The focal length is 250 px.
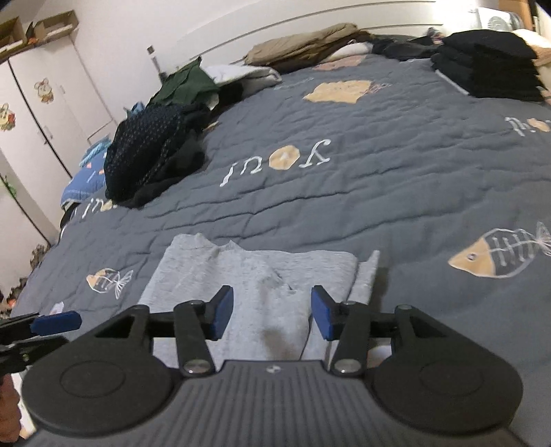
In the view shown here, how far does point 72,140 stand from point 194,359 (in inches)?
97.71

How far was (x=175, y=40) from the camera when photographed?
1436 millimetres

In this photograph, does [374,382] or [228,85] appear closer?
[374,382]

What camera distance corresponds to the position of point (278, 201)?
0.36 meters

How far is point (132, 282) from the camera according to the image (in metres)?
0.34

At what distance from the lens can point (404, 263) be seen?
8.56 inches

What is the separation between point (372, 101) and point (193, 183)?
1.493 feet

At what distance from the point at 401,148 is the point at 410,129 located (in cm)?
7.0

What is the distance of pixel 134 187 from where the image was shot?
22.30 inches

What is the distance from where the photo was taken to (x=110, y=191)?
1.889ft

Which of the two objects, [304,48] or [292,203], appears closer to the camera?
[292,203]

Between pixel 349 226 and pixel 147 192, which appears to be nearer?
pixel 349 226

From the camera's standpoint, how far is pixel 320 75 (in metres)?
0.89

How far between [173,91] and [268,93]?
0.40 meters

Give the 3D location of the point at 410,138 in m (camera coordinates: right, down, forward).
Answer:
(0.225, -0.150, 0.355)

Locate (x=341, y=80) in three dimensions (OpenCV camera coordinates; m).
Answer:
(0.234, -0.512, 0.740)

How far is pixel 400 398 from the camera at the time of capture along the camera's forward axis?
4.2 centimetres
